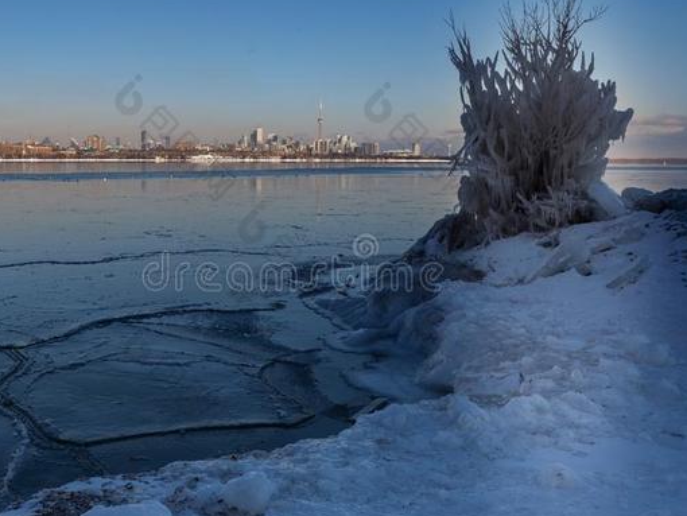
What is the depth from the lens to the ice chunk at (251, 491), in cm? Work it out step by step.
Opposite edges: (221, 491), (275, 491)
Actual span across the line of sight ≈ 28.3 cm
Apparent span = 275 − 221 = 54 px
Focal length ≈ 680 px
Distance from the camera = focal length × actual span ÷ apparent span = 680 × 28.3 ÷ 54 = 356.4 cm
